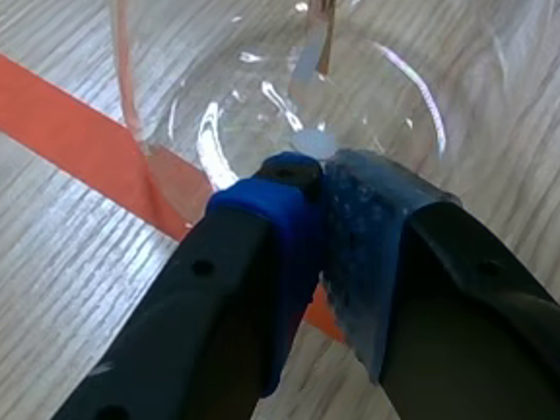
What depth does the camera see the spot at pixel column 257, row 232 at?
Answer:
The spot at pixel column 257, row 232 sits about 11.5 centimetres away.
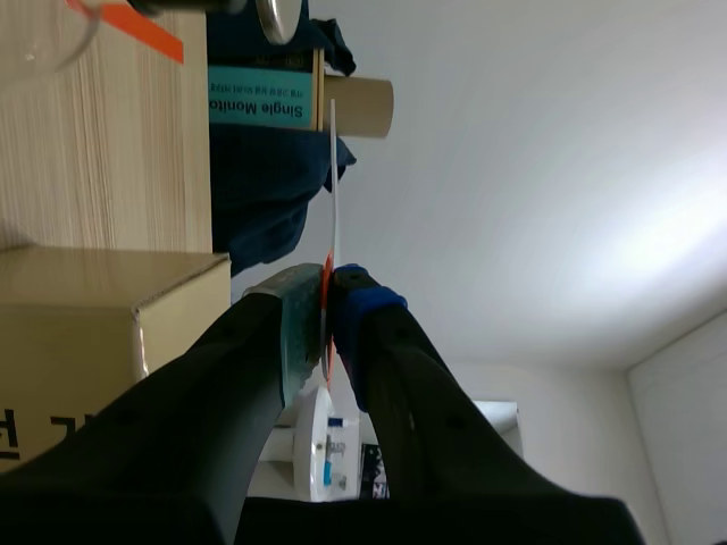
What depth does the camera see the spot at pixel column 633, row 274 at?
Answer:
The spot at pixel column 633, row 274 sits about 162.4 centimetres away.
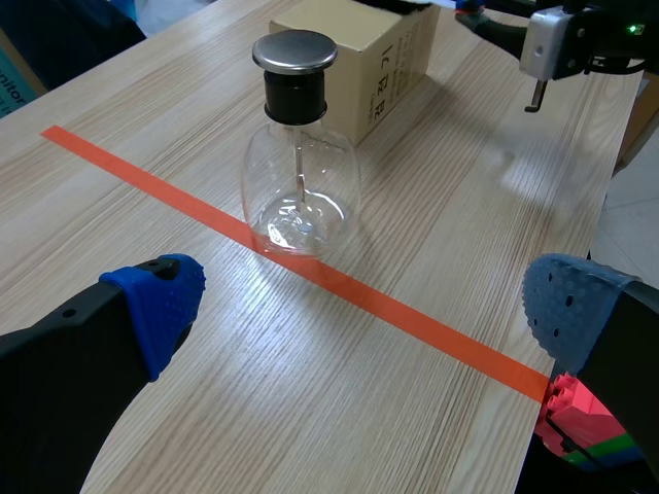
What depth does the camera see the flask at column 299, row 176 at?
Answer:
The flask at column 299, row 176 sits about 28.0 centimetres away.
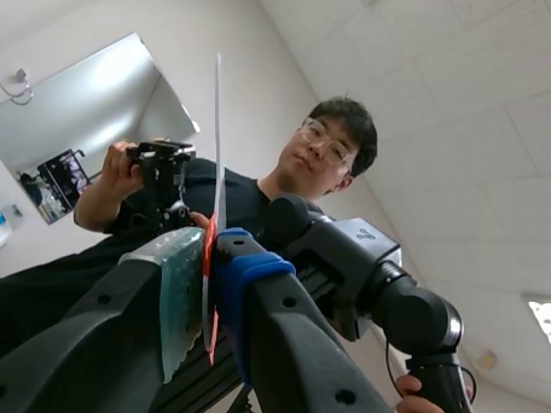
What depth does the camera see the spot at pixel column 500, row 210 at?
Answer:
The spot at pixel column 500, row 210 sits about 192.2 centimetres away.
